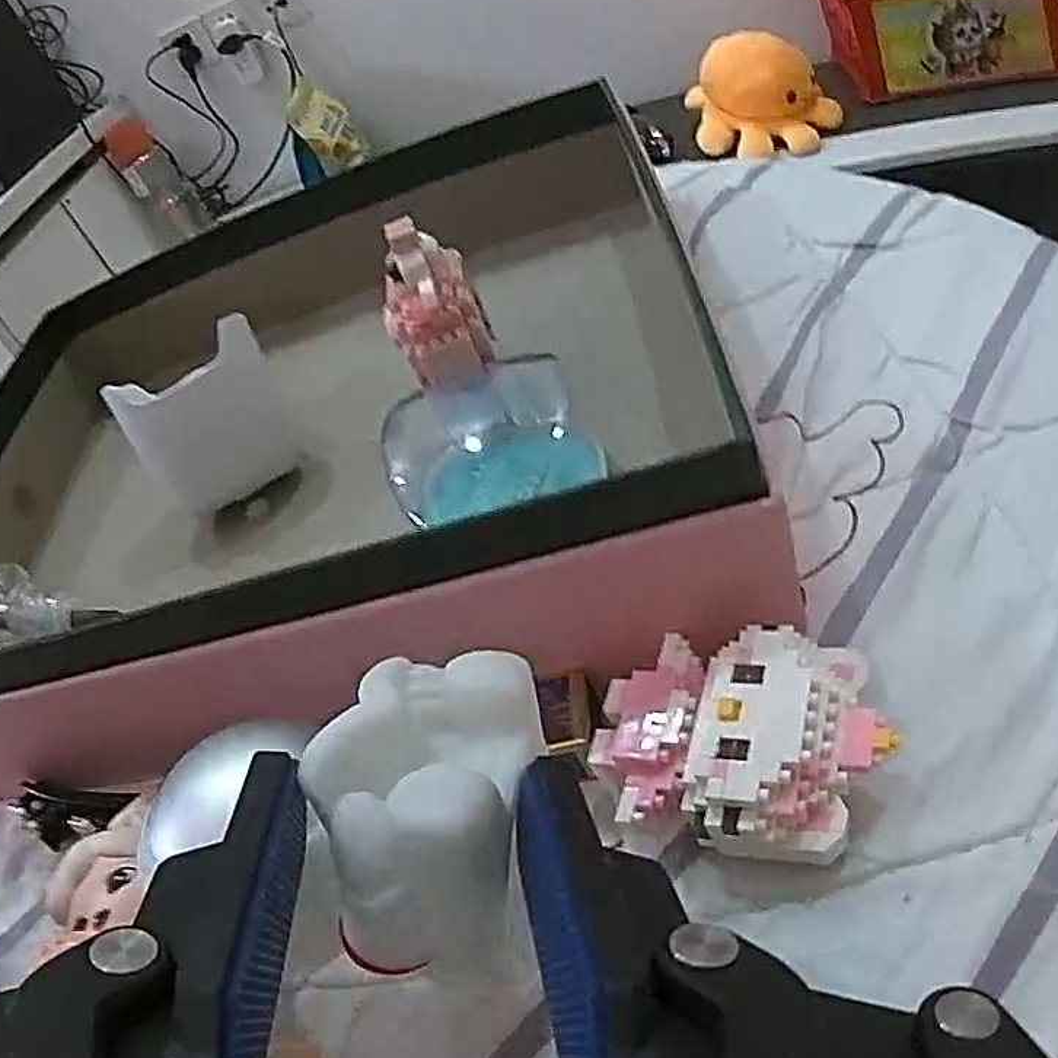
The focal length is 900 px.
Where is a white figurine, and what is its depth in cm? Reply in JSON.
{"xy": [408, 905], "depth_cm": 11.6}
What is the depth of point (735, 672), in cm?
15.9
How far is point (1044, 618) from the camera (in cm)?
15.4
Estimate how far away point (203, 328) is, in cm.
39.7
